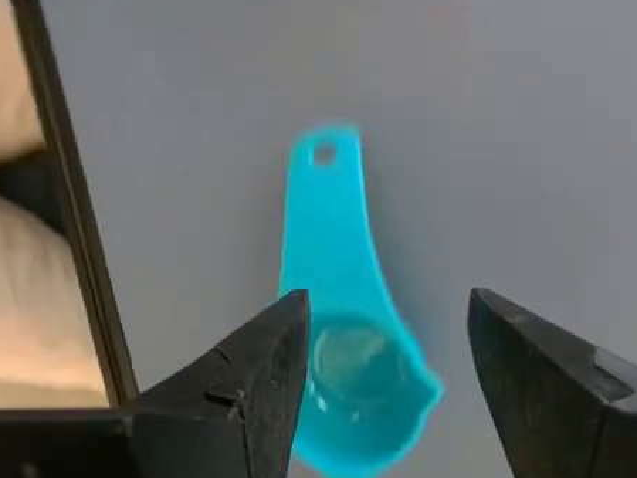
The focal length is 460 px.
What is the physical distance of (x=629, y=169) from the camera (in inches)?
6.72

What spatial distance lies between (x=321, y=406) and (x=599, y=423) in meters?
0.140

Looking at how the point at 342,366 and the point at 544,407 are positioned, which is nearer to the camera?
the point at 544,407

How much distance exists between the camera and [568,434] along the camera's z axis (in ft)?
0.220

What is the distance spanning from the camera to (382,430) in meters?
0.181

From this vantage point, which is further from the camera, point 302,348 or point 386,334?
point 386,334

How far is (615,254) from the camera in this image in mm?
175

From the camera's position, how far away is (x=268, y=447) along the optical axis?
7.4 cm

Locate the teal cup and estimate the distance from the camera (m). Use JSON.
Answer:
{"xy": [349, 373], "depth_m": 0.188}

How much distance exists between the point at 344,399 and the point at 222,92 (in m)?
0.152

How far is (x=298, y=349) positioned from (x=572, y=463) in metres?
0.050

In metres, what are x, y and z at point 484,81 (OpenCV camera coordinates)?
(0.068, -0.065, 0.187)

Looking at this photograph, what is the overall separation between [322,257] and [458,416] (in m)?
0.095

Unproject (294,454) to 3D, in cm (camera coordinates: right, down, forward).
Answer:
(-1.1, 10.5, 22.9)

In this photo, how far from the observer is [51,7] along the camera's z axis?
25.6cm

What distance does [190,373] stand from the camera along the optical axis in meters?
0.069

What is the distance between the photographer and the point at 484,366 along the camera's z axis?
0.096m

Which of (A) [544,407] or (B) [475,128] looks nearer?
(A) [544,407]
